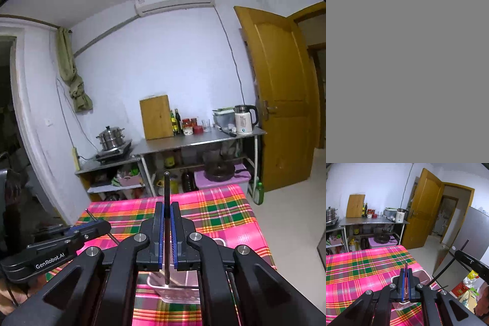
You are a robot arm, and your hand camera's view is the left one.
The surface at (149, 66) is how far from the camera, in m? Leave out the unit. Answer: 1.424
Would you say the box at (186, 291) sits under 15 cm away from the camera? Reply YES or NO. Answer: NO.
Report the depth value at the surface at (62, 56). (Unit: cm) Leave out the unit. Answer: 111.6
